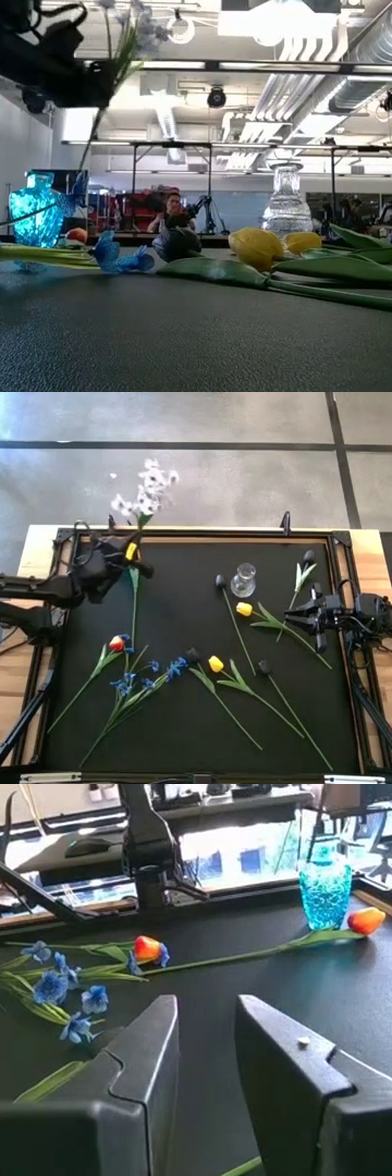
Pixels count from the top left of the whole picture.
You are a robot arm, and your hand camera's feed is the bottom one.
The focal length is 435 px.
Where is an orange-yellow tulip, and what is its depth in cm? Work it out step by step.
Position in the image: (368, 917)
Endpoints: (348, 914), (380, 925)
Size in the image = sqrt((380 - 348)^2 + (925 - 914)^2) = 34 px
Physical size ≈ 4.2 cm
Depth = focal length * physical size / size in the image = 435 * 4.2 / 34 = 53.7 cm
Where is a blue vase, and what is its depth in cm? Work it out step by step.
Position in the image: (325, 892)
Endpoints: (300, 883), (351, 883)
Size in the image = 351 - 300 = 51 px
Physical size ≈ 6.7 cm
Depth = focal length * physical size / size in the image = 435 * 6.7 / 51 = 57.1 cm
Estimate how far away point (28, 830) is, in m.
3.434
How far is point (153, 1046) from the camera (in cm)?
7.6
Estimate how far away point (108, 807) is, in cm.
335.4
